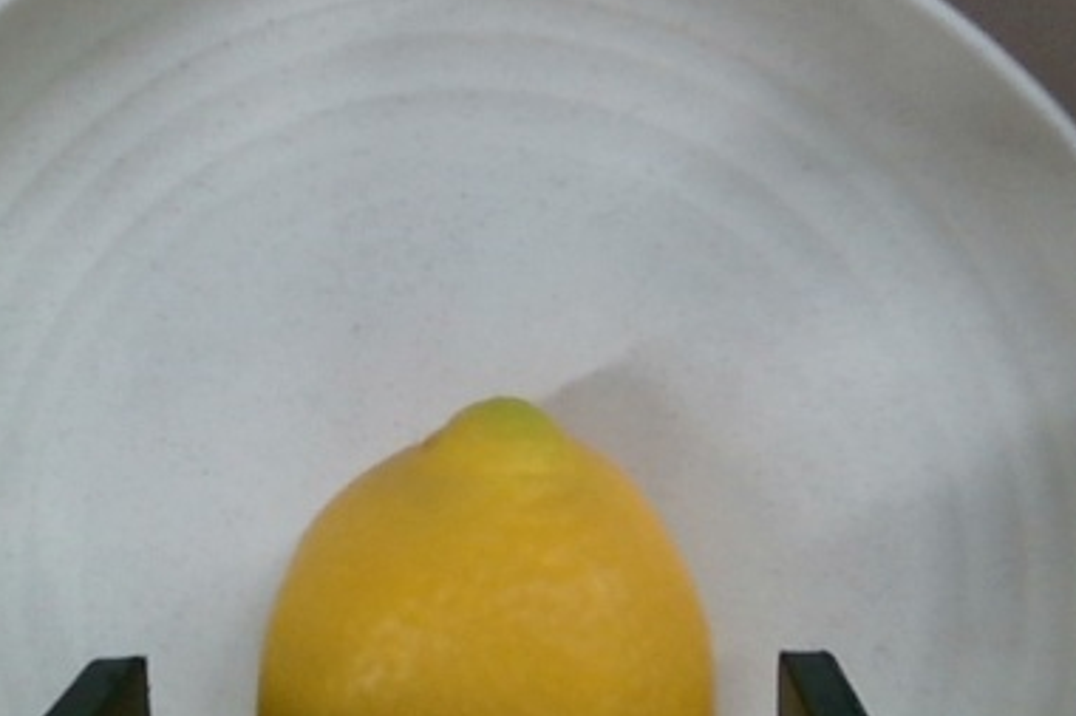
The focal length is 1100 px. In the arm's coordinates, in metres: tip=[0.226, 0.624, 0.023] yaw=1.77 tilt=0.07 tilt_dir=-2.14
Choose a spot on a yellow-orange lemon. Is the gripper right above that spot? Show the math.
Yellow-orange lemon: at (488, 683)
Where the gripper would land: (464, 674)
Gap right in the image ≈ 0.007 m
Gap up in the image ≈ 0.015 m
Image right, in the arm's axes = (cos(yaw), sin(yaw)) = (cos(1.77), sin(1.77)) = (-0.198, 0.980)
Image up, in the arm's axes = (-sin(yaw), cos(yaw)) = (-0.980, -0.198)
Move = gap right × image right + gap up × image up = 0.007 × (-0.198, 0.980) + 0.015 × (-0.980, -0.198) = (-0.016, 0.004) m
Goal = tip + move = (0.226, 0.624) + (-0.016, 0.004) = (0.210, 0.628) m
Distance to move = √((-0.016)² + 0.004²) = 0.016 m
Lined up (within 0.02 m)? 0.016 < 0.02, so yes
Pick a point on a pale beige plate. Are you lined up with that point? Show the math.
Pale beige plate: at (899, 301)
Where the gripper would land: (464, 674)
Gap right in the image ≈ 0.067 m
Gap up in the image ≈ 0.054 m
Image right, in the arm's axes = (cos(yaw), sin(yaw)) = (cos(1.77), sin(1.77)) = (-0.198, 0.980)
Image up, in the arm's axes = (-sin(yaw), cos(yaw)) = (-0.980, -0.198)
Move = gap right × image right + gap up × image up = 0.067 × (-0.198, 0.980) + 0.054 × (-0.980, -0.198) = (-0.066, 0.055) m
Goal = tip + move = (0.226, 0.624) + (-0.066, 0.055) = (0.160, 0.679) m
Distance to move = √((-0.066)² + 0.055²) = 0.086 m
Lined up (within 0.02 m)? 0.086 ≥ 0.02, so no
